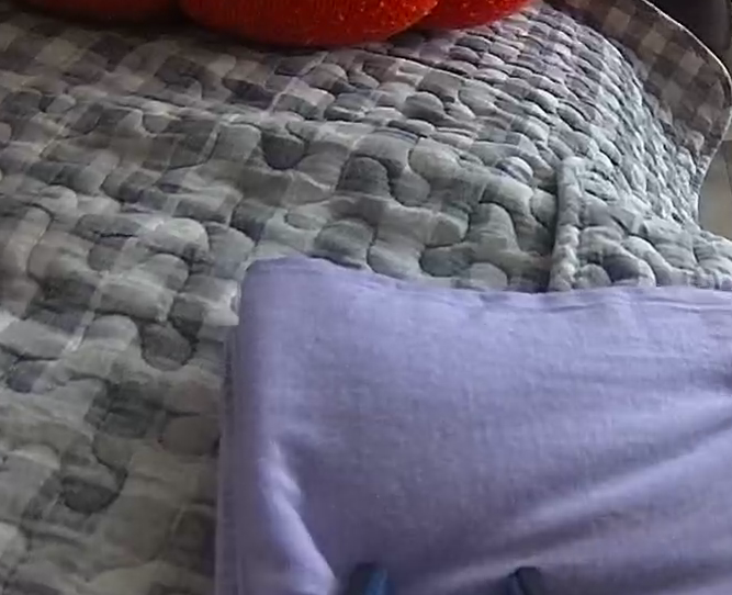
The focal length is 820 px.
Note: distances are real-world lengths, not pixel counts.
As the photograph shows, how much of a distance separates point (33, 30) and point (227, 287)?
19.9cm

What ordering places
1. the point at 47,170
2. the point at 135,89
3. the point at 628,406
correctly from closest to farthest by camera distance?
the point at 628,406, the point at 47,170, the point at 135,89

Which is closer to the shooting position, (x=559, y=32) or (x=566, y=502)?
(x=566, y=502)

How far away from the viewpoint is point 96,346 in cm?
21.8

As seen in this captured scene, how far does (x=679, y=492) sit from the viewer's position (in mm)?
174

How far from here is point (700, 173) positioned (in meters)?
0.585

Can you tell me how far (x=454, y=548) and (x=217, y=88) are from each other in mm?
249

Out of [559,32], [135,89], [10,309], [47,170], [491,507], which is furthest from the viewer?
[559,32]

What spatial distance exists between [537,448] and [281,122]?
17.7 centimetres

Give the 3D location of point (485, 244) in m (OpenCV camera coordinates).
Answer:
(0.041, -0.019, 0.283)

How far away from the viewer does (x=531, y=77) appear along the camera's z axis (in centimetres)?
44.1

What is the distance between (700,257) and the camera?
0.930 ft

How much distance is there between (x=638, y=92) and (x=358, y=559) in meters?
0.514

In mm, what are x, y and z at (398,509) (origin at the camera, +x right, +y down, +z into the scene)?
(6, 42, 158)

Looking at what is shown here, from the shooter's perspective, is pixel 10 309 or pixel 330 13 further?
pixel 330 13

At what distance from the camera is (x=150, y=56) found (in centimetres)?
34.7

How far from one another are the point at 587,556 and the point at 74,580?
111mm

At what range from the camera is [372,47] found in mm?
402

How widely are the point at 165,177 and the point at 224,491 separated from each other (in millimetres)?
148

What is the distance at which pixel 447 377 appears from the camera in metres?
0.184

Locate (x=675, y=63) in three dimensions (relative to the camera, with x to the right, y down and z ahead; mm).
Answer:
(241, -192, 605)

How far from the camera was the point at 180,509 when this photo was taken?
0.184m

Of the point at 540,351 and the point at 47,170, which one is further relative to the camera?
the point at 47,170
